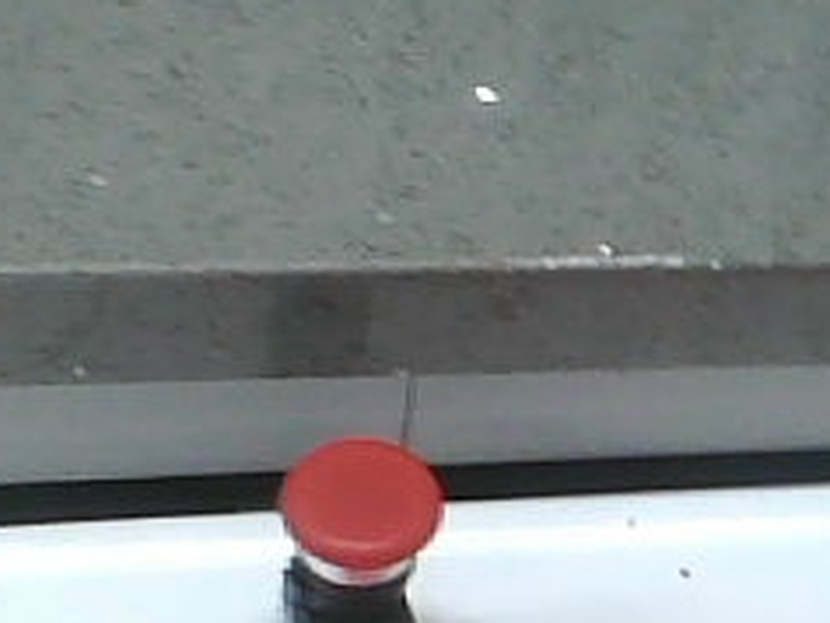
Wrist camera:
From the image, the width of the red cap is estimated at four centimetres.
